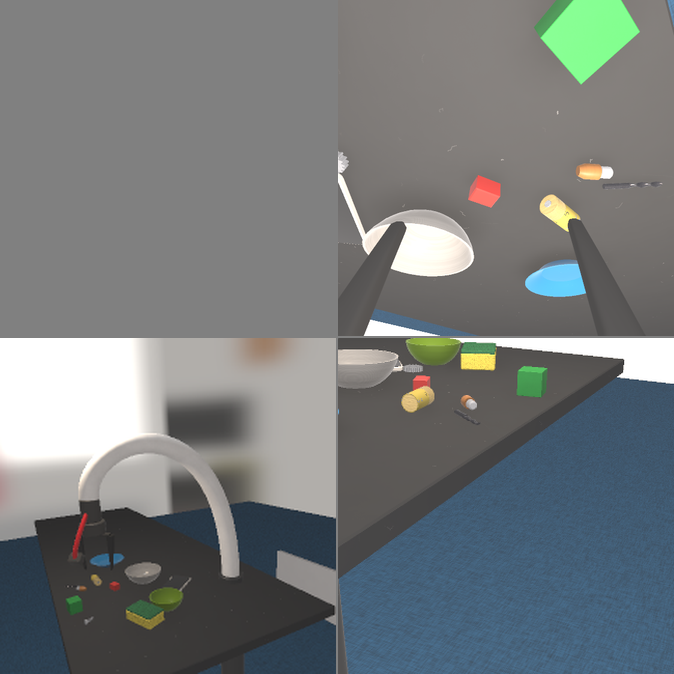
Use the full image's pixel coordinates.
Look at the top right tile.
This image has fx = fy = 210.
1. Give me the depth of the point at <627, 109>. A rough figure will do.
18cm.
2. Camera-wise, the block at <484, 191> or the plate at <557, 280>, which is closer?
The block.
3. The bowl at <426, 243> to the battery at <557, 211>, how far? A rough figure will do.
20cm.
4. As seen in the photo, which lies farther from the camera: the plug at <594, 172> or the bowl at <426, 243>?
The bowl.
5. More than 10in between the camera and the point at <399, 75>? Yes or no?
No.
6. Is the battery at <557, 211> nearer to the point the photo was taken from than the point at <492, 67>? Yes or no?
No.
